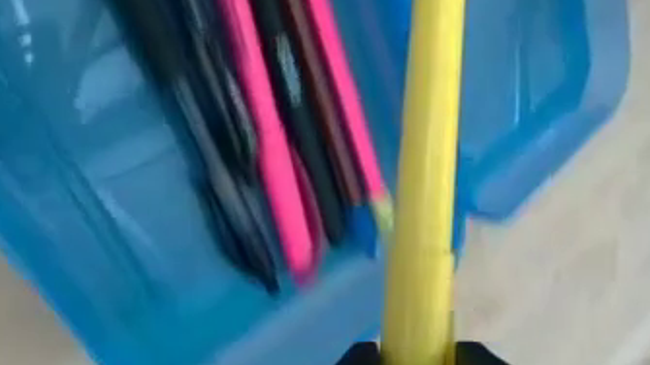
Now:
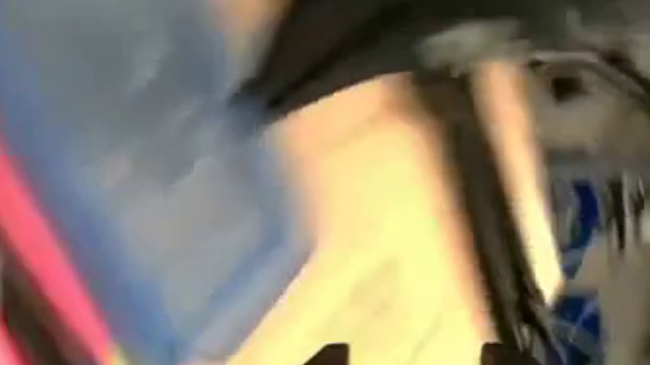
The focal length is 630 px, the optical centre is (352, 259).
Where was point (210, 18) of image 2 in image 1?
out of view
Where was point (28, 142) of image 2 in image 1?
out of view
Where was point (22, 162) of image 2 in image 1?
out of view
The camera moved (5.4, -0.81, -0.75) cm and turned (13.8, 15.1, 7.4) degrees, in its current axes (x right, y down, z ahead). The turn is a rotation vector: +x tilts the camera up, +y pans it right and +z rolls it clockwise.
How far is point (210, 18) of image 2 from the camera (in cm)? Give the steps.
Same point in image 1: out of view, so can't triangulate
Depth ≈ 29.4 cm
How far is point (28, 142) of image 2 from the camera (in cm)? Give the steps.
Same point in image 1: out of view, so can't triangulate
Depth ≈ 23.1 cm
